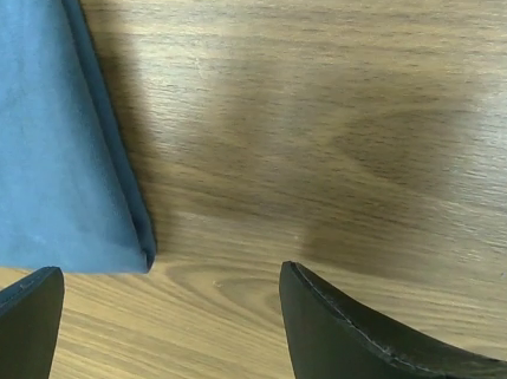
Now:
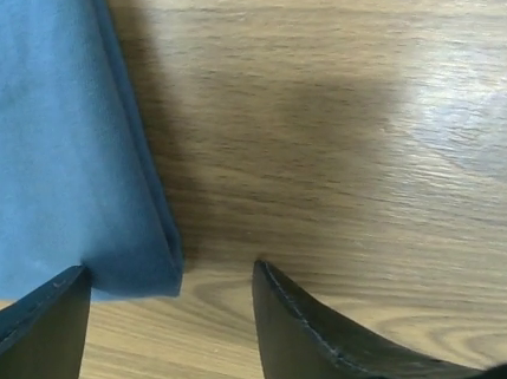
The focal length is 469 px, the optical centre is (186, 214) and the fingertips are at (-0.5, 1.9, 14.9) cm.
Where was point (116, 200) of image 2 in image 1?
[90, 185]
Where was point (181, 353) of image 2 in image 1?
[158, 328]
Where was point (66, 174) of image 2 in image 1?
[54, 162]
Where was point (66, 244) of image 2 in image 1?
[57, 222]
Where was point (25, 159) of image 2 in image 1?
[25, 149]
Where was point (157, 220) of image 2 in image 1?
[126, 205]
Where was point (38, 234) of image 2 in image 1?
[36, 212]
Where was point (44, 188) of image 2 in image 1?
[39, 173]
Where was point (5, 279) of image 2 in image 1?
[13, 249]
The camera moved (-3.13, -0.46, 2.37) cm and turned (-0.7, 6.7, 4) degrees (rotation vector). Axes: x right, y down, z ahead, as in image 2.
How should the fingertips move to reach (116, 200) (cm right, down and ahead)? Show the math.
Same point in image 1: (90, 185)
Lens distortion: small
Corrected for the turn = (90, 185) rotated by (0.7, -6.7, -4) degrees = (29, 187)
Shift in x = 29 - 116 = -87 px
Pixels from centre = 29 - 186 = -157 px
Depth = (focal length · move right - pixels from centre · move ahead) / shift = (469 · (-3.13) - (-157) · 2.37) / (-87) = (-1467.97 - (-372.09)) / (-87) = -1095.88 / (-87) = 12.6 cm
Right of the camera = (x - centre x) · depth / focal length = (116 - 186) · 12.6 / 469 = -1.9 cm
Down from the camera = (y - centre y) · depth / focal length = (200 - 214) · 12.6 / 469 = -0.4 cm
From the fingertips = (right, down, depth) - fingertips = (-1.9, -0.4, 12.6) - (-0.5, 1.9, 14.9) = (-1.4, -2.3, -2.3) cm
Between the fingers? no
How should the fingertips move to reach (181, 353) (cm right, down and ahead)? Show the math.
Same point in image 1: (158, 328)
Lens distortion: small
Corrected for the turn = (158, 328) rotated by (0.7, -6.7, -4) degrees = (110, 327)
Shift in x = 110 - 181 = -71 px
Pixels from centre = 110 - 186 = -76 px
Depth = (focal length · move right - pixels from centre · move ahead) / shift = (469 · (-3.13) - (-76) · 2.37) / (-71) = (-1467.97 - (-180.12)) / (-71) = -1287.85 / (-71) = 18.1 cm
Right of the camera = (x - centre x) · depth / focal length = (181 - 186) · 18.1 / 469 = -0.2 cm
Down from the camera = (y - centre y) · depth / focal length = (353 - 214) · 18.1 / 469 = 5.4 cm
From the fingertips = (right, down, depth) - fingertips = (-0.2, 5.4, 18.1) - (-0.5, 1.9, 14.9) = (0.3, 3.5, 3.2) cm
Between the fingers? no
